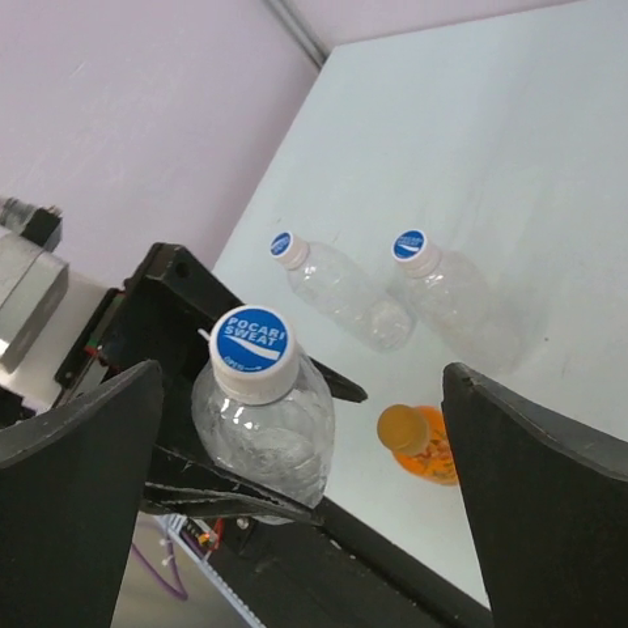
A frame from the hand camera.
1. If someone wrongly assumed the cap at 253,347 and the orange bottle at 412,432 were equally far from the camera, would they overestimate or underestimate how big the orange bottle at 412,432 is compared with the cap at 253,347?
underestimate
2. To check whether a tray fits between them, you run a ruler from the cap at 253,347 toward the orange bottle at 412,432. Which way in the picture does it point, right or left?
right
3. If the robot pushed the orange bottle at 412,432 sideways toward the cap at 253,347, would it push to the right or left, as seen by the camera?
left
